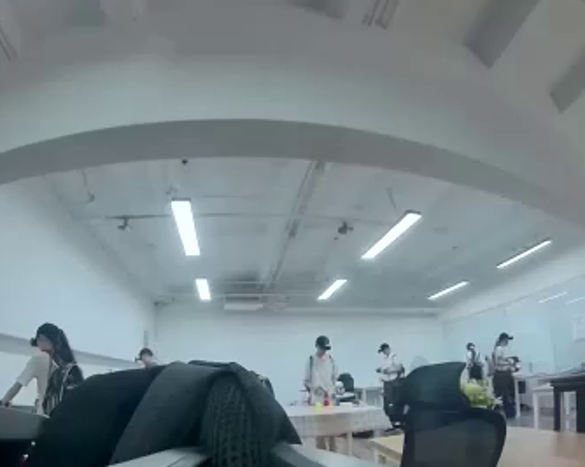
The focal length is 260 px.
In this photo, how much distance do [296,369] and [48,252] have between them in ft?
17.736

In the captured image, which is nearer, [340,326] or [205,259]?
[205,259]

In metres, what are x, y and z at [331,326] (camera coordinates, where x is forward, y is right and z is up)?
(6.252, 1.023, -2.228)

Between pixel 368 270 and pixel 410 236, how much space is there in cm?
153.9

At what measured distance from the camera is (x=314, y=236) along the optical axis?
5.050 m

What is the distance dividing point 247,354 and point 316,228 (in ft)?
10.664

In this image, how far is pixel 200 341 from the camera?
17.859 feet

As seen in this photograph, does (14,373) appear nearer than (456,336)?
Yes

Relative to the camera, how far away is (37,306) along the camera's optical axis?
1.930 m

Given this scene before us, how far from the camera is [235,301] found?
5.889m

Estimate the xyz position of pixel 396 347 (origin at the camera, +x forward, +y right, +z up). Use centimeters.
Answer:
(635.9, 282.0, -280.3)

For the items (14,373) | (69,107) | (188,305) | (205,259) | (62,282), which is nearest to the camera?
(69,107)

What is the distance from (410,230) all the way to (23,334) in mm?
6116

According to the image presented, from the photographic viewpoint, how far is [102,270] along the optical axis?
349.2 cm

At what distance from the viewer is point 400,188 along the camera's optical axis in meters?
4.084

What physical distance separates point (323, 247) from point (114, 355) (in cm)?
447.2

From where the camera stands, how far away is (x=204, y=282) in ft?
14.819

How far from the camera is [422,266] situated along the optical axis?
6.592 meters

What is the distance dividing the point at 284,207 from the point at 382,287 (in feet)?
14.200

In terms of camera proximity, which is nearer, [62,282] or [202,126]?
[202,126]

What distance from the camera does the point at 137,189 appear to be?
3054mm

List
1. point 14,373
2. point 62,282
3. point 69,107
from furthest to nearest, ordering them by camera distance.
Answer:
point 62,282 → point 14,373 → point 69,107

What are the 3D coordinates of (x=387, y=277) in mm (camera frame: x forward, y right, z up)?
(7033, 2582, -1083)
